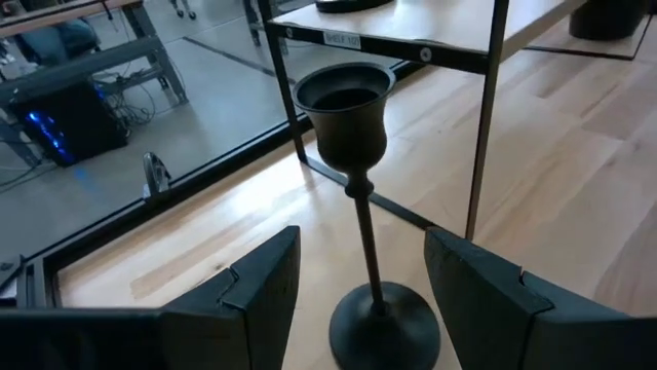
The gripper should point straight at the candlestick holder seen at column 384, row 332. How far must it move in each in-plane direction? A rough figure will do.

Right 0.02 m and down 0.09 m.

if the hand moves 0.1 m straight ahead, does it still fall short of the candlestick holder
(Y/N)

N.

